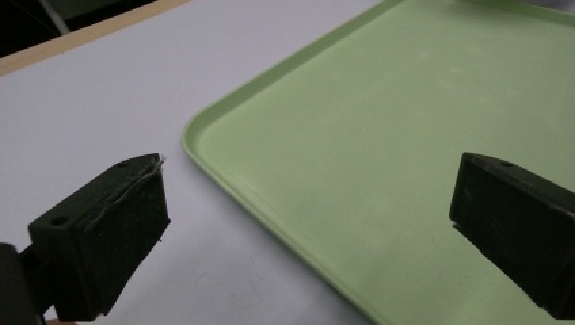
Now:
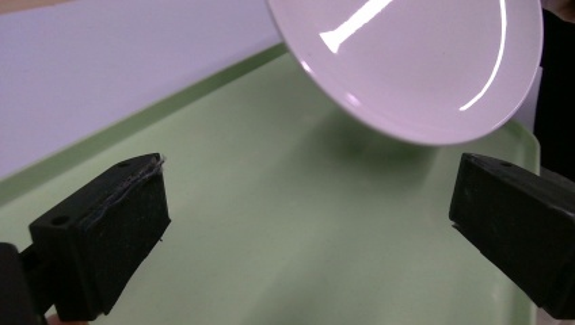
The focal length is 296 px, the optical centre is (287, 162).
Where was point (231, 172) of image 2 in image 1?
[361, 99]
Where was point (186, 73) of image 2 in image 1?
[308, 33]
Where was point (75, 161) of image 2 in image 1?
[249, 95]
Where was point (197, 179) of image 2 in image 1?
[336, 104]
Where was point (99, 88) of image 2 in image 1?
[248, 50]
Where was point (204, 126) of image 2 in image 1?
[332, 69]
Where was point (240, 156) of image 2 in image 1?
[366, 88]
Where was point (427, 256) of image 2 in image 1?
[547, 156]
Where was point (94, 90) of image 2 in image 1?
[244, 51]
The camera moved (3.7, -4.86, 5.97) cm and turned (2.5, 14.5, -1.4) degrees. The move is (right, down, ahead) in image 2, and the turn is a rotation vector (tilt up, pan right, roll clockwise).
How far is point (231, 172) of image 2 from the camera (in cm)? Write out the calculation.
Same point in image 1: (361, 99)
Lens distortion: small
With the camera's turn undone = (361, 99) rotated by (-2.5, -14.5, 1.4) degrees = (286, 115)
Parallax in y = 115 - 172 = -57 px
Pixels from centre = 115 - 162 = -47 px
Depth = (focal length × move down - pixels from centre × move ahead) / parallax = (296 × (-4.86) - (-47) × 5.97) / (-57) = (-1438.56 - (-280.59)) / (-57) = -1157.97 / (-57) = 20.3 cm
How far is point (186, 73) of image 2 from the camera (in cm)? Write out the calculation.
Same point in image 1: (308, 33)
Lens distortion: small
With the camera's turn undone = (308, 33) rotated by (-2.5, -14.5, 1.4) degrees = (236, 46)
Parallax in x = 236 - 186 = 50 px
Pixels from centre = 236 - 287 = -51 px
Depth = (focal length × move right - pixels from centre × move ahead) / parallax = (296 × 3.7 - (-51) × 5.97) / 50 = (1095.2 - (-304.47)) / 50 = 1399.67 / 50 = 28.0 cm
